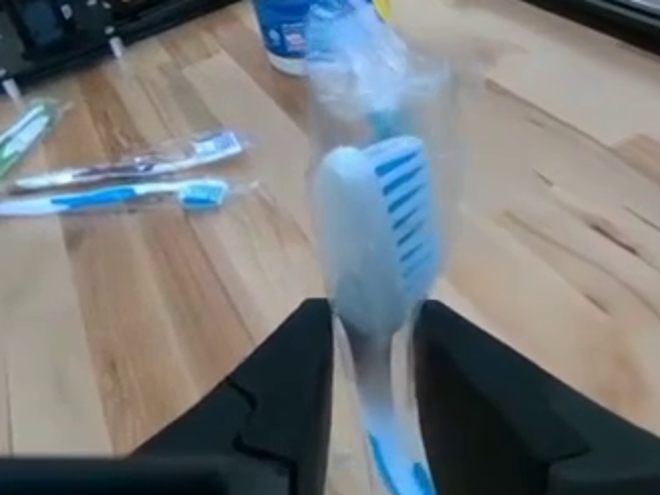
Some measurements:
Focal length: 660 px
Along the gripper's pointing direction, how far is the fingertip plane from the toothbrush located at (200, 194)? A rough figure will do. 31 centimetres
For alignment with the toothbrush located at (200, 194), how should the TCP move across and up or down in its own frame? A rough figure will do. 8 centimetres left, 8 centimetres down
